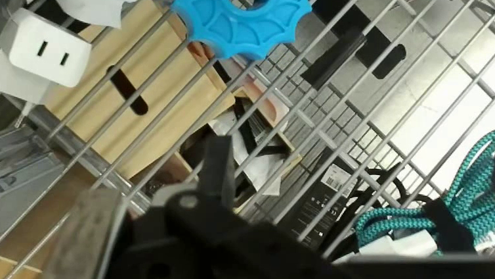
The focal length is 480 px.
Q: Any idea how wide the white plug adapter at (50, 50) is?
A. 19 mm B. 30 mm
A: B. 30 mm
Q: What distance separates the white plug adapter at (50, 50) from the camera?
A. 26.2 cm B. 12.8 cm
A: A. 26.2 cm
